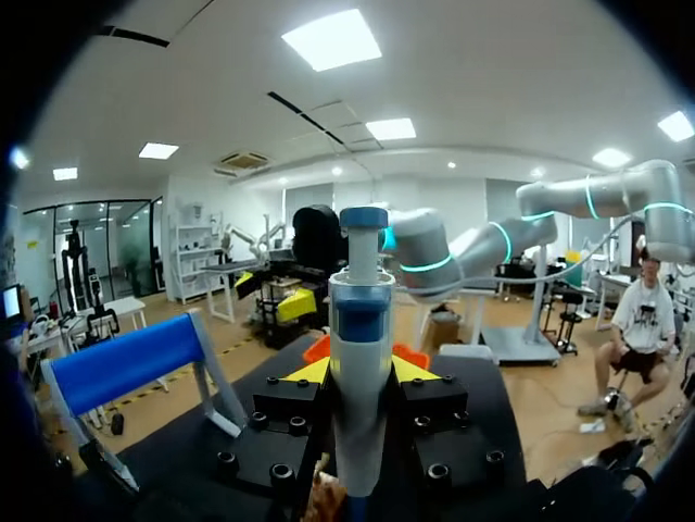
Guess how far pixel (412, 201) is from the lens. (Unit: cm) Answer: 492.5cm
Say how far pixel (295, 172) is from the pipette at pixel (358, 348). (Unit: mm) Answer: 4973mm
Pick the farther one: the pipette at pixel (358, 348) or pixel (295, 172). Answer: pixel (295, 172)
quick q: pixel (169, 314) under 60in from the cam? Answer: no
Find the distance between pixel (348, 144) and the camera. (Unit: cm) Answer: 331.6cm
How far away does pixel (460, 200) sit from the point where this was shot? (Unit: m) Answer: 4.632m
